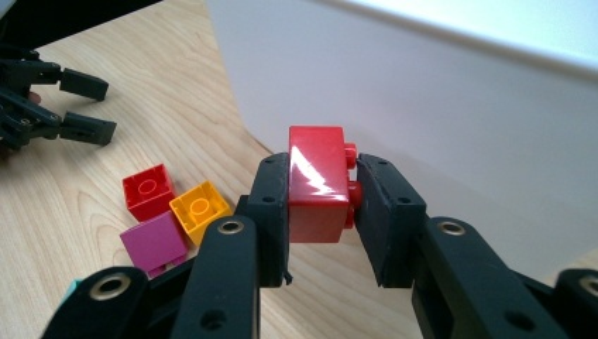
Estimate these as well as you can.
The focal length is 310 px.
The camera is 7.5 inches above the table.
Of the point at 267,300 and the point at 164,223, the point at 164,223 is higher.
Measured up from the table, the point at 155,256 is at 0.7 inches.
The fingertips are 4.0 inches off the table.
